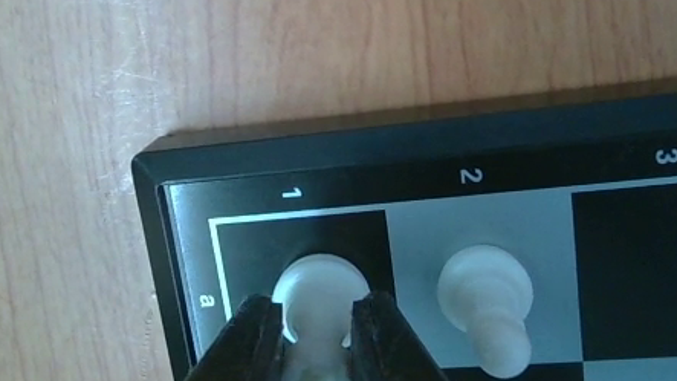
the white pawn at <483, 283> physical width: 1.5 centimetres
the white pawn at <483, 283> depth from viewpoint: 10.0 centimetres
